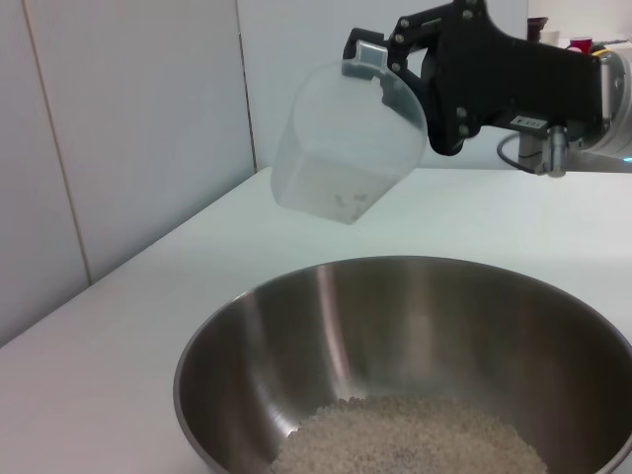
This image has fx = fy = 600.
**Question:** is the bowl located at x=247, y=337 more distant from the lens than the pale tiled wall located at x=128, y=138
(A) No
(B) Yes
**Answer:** A

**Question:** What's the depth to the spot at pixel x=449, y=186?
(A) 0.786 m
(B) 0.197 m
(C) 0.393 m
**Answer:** A

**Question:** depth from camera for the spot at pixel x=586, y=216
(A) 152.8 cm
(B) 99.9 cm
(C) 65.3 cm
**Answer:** C

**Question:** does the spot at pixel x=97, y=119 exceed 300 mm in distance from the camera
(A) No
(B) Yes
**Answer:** B

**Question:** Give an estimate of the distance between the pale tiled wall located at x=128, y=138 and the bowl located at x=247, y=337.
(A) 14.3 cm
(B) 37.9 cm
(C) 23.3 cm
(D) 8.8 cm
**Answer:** B

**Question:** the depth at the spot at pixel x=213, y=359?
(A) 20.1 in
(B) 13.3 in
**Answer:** B

